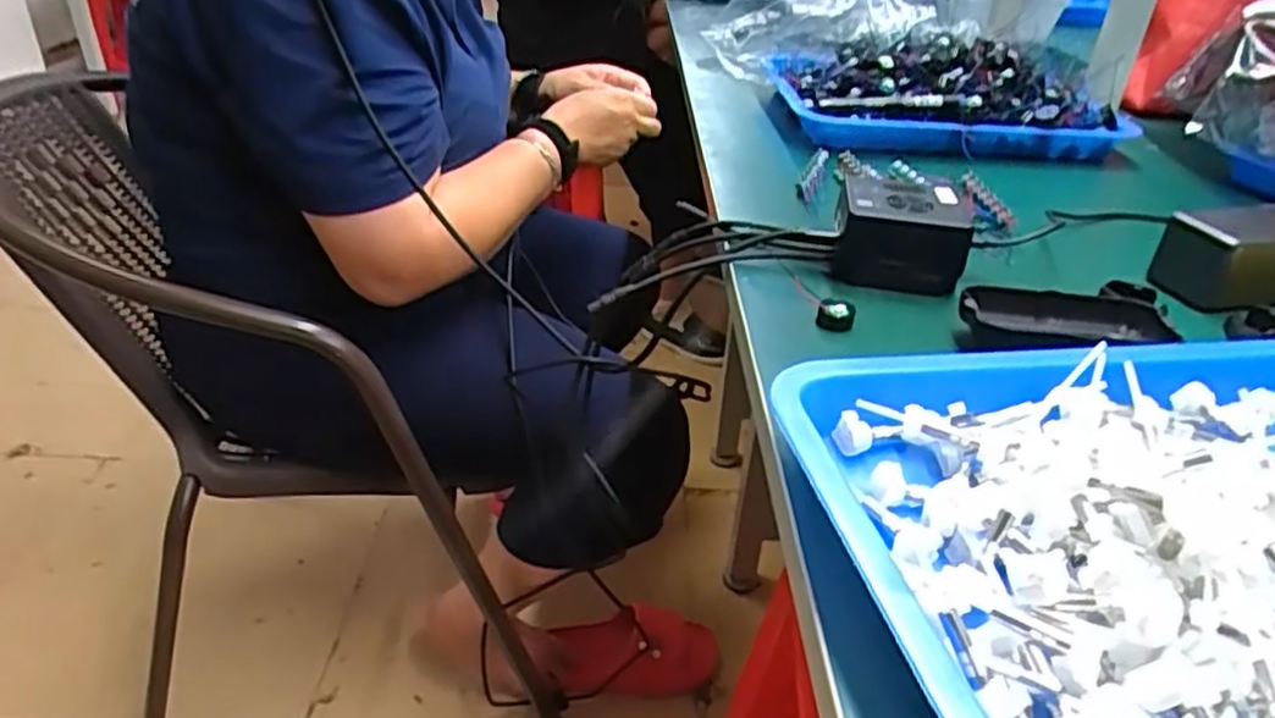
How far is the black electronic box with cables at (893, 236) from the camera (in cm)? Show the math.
Edge pixels: (836, 225), (972, 244)
Physical span: about 8.8 cm
Span in pixels = sqrt((972 - 836)^2 + (244 - 225)^2) = 137 px
Focal length: about 830 px
Depth = focal length * physical span / span in pixels = 830 * 8.8 / 137 = 53.3 cm
